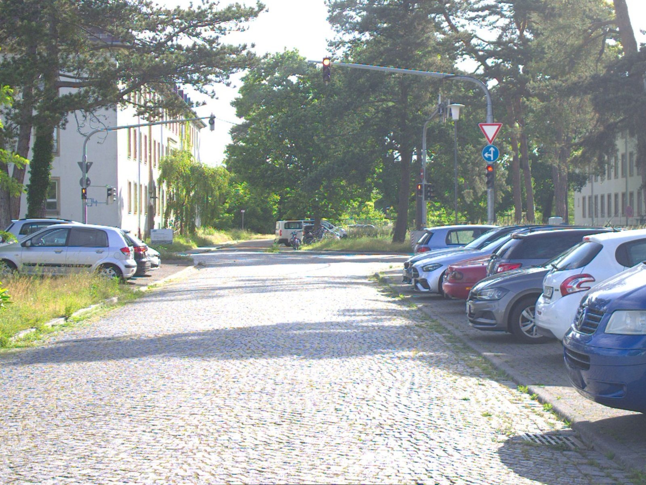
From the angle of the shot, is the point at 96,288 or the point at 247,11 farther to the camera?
the point at 247,11

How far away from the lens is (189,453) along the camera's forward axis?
930 centimetres

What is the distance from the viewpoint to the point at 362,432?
34.2ft

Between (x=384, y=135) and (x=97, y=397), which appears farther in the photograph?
(x=384, y=135)

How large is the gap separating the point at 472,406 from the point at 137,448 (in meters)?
3.64

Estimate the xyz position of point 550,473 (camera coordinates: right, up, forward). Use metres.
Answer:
(1.48, -1.49, 9.05)

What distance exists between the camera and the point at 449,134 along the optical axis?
72887 mm

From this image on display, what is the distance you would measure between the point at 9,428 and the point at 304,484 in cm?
321

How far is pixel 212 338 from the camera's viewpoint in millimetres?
18005

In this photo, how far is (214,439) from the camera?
9.90 metres

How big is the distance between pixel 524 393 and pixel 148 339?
21.5 ft

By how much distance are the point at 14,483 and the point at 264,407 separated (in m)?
3.65

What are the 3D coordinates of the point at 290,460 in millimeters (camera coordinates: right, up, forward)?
(-211, -1428, 9127)

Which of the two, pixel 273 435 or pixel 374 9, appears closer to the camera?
pixel 273 435

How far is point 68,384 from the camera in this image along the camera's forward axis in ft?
43.3

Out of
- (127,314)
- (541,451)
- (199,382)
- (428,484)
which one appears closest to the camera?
(428,484)

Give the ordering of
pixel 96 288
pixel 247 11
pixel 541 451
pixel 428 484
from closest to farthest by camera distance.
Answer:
1. pixel 428 484
2. pixel 541 451
3. pixel 96 288
4. pixel 247 11

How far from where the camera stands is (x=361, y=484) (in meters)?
8.25

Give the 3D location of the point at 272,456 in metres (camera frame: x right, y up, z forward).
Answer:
(-0.34, -1.41, 9.24)

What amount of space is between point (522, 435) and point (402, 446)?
1.17 meters

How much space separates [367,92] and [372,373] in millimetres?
61243

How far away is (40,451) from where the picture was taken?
9.38m

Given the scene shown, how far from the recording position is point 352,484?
27.1ft
